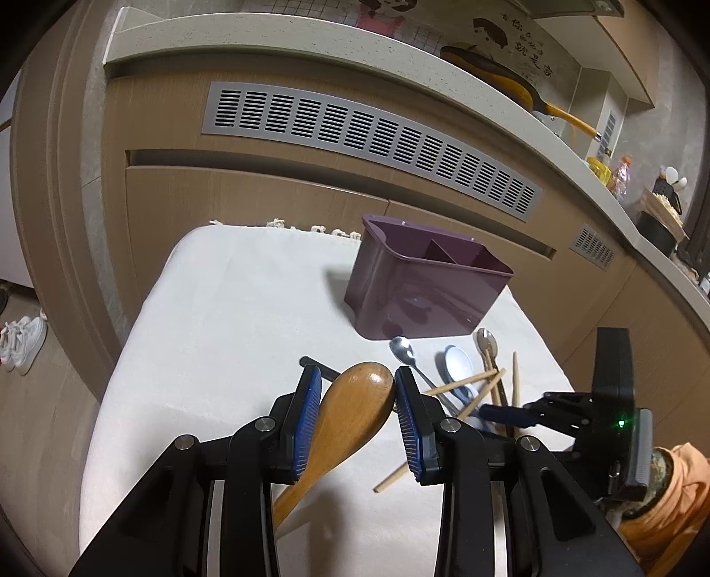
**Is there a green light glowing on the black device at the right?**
Yes, a small green light is glowing on it.

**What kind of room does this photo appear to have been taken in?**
A kitchen

**Hey, which is nearer the camera, the purple divided holder at pixel 422,297 or the surface at 309,415? Reply in plain English.**
The surface at 309,415 is nearer.

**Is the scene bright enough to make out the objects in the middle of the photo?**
Yes, the scene is lit well enough to see the objects in the middle clearly.

**Depth check: which is nearer the camera, the white cloth at pixel 231,310 or the surface at 491,171? Reply in plain English.**
Pretty sure it's the white cloth at pixel 231,310.

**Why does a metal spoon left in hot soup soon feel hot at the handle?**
Metal is a good conductor, so heat travels along it quickly.

**Checking: how far is the grey vent grille at pixel 368,142 from my camera right now? Reply in plain English.**
Somewhere near 34.3 cm.

